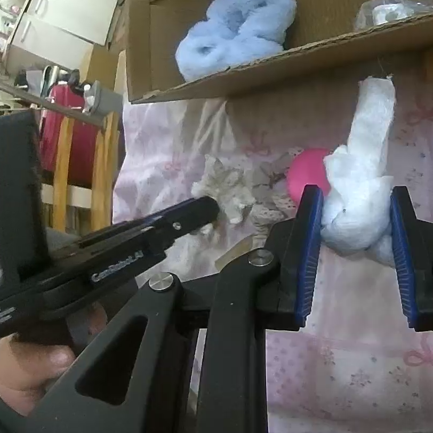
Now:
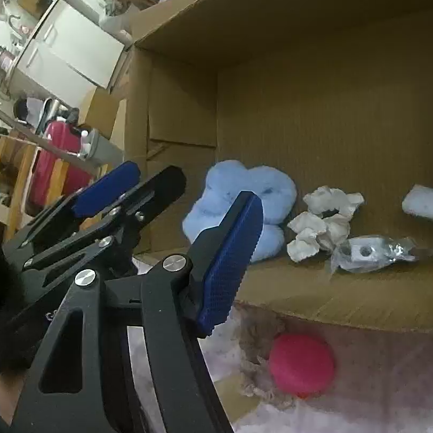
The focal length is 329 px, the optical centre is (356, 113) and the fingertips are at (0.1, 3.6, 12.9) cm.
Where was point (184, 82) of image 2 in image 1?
out of view
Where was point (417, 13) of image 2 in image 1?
out of view
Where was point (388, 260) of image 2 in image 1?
[415, 16]
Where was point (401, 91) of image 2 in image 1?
out of view
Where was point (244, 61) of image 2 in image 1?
out of view
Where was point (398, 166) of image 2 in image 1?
out of view
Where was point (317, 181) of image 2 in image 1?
out of view
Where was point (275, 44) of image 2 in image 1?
out of view
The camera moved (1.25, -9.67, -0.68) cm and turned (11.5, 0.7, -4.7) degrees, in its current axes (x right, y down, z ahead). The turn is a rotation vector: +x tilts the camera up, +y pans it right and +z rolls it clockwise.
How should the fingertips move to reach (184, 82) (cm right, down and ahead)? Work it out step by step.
In image 1: out of view, so can't triangulate
Depth ≈ 28.5 cm
Right of the camera ≈ -16.6 cm
Down from the camera ≈ -3.0 cm
From the fingertips = (right, down, depth) - fingertips = (-16.6, -3.0, 28.5) - (0.1, 3.6, 12.9) = (-16.7, -6.6, 15.6) cm
Would closing now pinch that exact spot? no
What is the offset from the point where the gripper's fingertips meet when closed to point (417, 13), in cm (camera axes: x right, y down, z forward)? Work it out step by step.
In image 1: out of view, so can't triangulate
Depth ≈ 23.3 cm
Right of the camera ≈ 4.5 cm
Down from the camera ≈ -7.4 cm
From the fingertips = (right, down, depth) - fingertips = (4.5, -7.4, 23.3) - (0.1, 3.6, 12.9) = (4.4, -11.0, 10.4) cm
Would closing now pinch that exact spot? no
